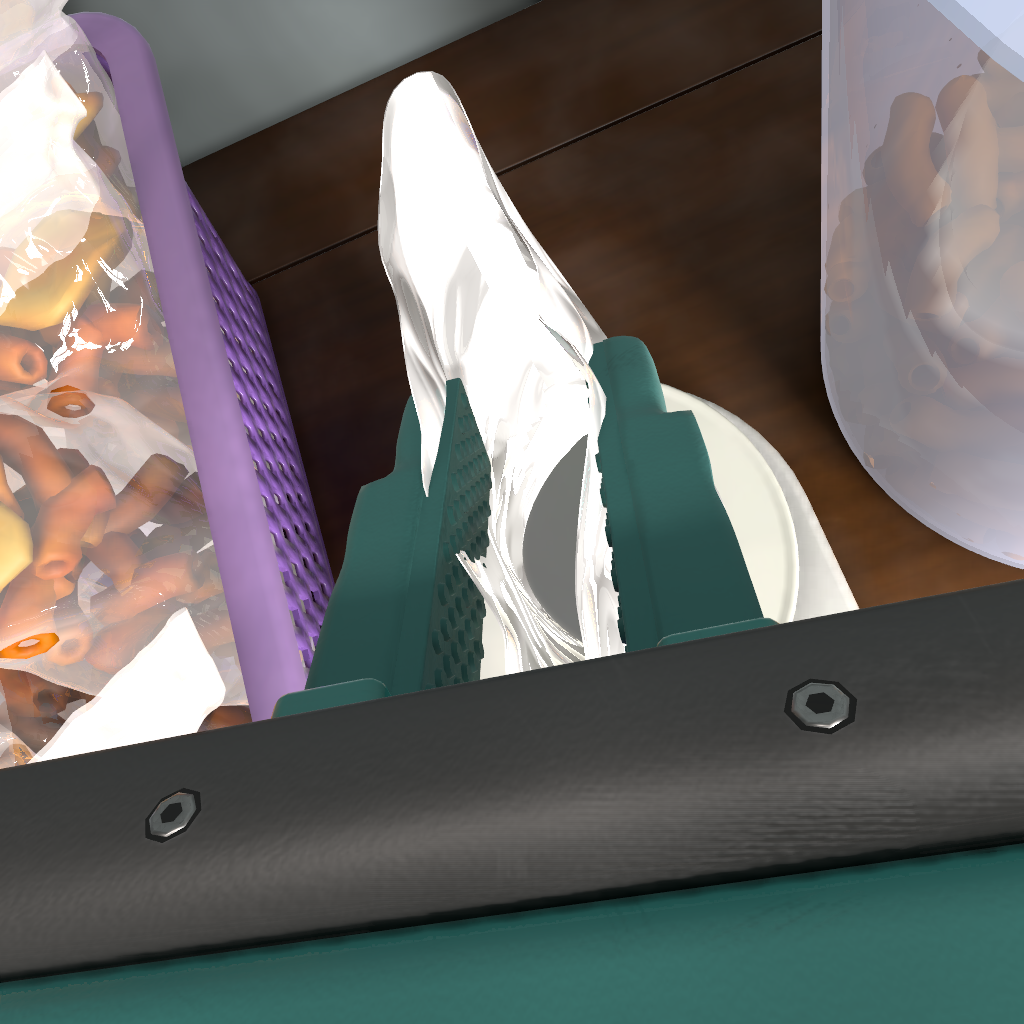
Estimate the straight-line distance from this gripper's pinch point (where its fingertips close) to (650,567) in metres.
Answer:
0.065

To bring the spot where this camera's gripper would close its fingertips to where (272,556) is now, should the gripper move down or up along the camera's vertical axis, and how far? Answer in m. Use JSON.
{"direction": "down", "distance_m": 0.030}

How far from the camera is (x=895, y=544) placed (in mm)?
271

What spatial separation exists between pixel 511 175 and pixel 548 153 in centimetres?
1.8

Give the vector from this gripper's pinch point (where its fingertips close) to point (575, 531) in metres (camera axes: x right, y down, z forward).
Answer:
(0.015, 0.025, 0.107)

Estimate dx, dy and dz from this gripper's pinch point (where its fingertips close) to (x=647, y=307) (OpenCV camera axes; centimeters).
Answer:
(4.6, -5.8, 15.9)

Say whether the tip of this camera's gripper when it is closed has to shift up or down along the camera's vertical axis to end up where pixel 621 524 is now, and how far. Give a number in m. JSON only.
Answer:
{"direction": "down", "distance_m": 0.021}

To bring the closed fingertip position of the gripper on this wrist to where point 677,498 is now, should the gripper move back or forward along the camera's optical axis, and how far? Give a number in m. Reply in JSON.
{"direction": "back", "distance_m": 0.050}

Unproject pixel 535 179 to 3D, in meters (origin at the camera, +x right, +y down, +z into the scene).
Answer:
(0.009, -0.134, 0.336)

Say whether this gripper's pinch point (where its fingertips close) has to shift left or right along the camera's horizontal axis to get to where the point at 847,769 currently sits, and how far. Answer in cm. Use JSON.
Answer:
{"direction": "right", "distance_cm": 1.7}

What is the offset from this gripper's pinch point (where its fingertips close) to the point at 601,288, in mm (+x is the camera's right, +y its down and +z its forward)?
(30, -66, 166)

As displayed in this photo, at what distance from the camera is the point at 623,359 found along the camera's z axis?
13.4 centimetres

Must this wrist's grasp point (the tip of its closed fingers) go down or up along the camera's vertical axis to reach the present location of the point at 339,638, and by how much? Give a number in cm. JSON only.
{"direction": "down", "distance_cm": 3.4}

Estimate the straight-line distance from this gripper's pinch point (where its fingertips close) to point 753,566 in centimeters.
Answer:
11.9

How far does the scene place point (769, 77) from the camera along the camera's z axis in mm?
324

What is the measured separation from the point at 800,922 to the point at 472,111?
1.186 ft

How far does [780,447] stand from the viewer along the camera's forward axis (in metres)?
0.287

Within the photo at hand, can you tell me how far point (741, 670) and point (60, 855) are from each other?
56 mm

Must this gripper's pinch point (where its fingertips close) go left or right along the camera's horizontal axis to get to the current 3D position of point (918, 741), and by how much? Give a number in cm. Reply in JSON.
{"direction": "right", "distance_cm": 2.2}

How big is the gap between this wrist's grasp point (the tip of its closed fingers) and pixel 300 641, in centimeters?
12.4
